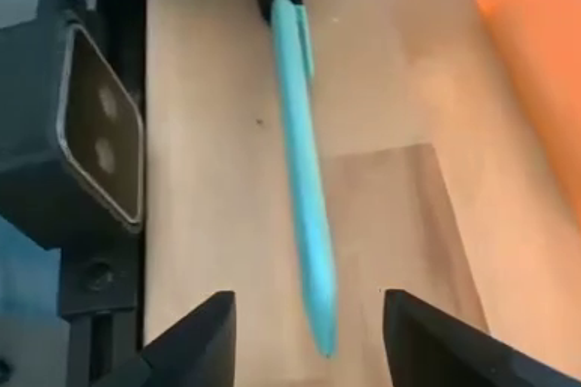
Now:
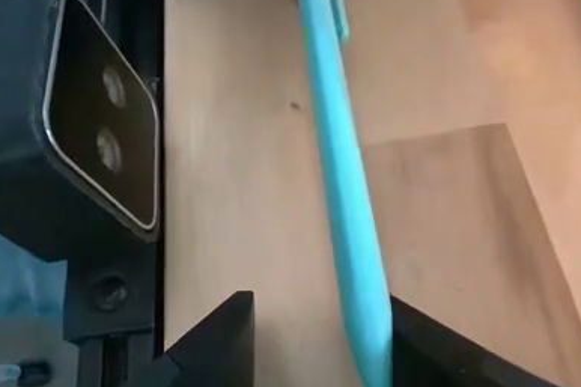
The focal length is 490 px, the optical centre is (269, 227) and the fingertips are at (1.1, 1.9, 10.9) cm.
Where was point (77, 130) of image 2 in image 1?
[82, 139]
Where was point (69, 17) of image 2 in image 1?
[77, 48]
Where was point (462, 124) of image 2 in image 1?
[398, 143]
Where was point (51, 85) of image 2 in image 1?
[65, 104]
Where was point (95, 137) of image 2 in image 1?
[94, 144]
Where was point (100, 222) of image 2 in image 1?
[94, 216]
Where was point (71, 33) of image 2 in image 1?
[78, 61]
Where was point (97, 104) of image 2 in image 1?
[95, 117]
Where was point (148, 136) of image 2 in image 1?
[134, 142]
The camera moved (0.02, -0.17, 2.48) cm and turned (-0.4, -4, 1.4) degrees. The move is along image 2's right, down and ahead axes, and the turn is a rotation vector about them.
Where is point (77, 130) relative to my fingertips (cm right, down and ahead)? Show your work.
Same point in image 1: (82, 139)
Lens distortion: small
Corrected for the turn = (82, 139) rotated by (0.4, 4, -1.4) degrees = (118, 142)
Disparity in x = 118 - 77 = 41 px
Pixels from centre = 118 - 269 = -151 px
Depth = (focal length × move right - pixels from centre × move ahead) / disparity = (490 × 0.02 - (-151) × 2.48) / 41 = (9.8 - (-374.48)) / 41 = 384.28 / 41 = 9.4 cm
Right of the camera = (x - centre x) × depth / focal length = (77 - 269) × 9.4 / 490 = -3.7 cm
Down from the camera = (y - centre y) × depth / focal length = (130 - 227) × 9.4 / 490 = -1.9 cm
Offset = (right, down, depth) - fingertips = (-3.7, -1.9, 9.4) - (1.1, 1.9, 10.9) = (-4.8, -3.8, -1.5) cm
Between the fingers? no
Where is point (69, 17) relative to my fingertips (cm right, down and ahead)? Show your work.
Same point in image 1: (77, 48)
Lens distortion: small
Corrected for the turn = (77, 48) rotated by (0.4, 4, -1.4) degrees = (111, 53)
Disparity in x = 111 - 69 = 42 px
Pixels from centre = 111 - 269 = -158 px
Depth = (focal length × move right - pixels from centre × move ahead) / disparity = (490 × 0.02 - (-158) × 2.48) / 42 = (9.8 - (-391.84)) / 42 = 401.64 / 42 = 9.6 cm
Right of the camera = (x - centre x) × depth / focal length = (69 - 269) × 9.6 / 490 = -3.9 cm
Down from the camera = (y - centre y) × depth / focal length = (17 - 227) × 9.6 / 490 = -4.1 cm
Offset = (right, down, depth) - fingertips = (-3.9, -4.1, 9.6) - (1.1, 1.9, 10.9) = (-5.0, -6.0, -1.3) cm
Between the fingers? no
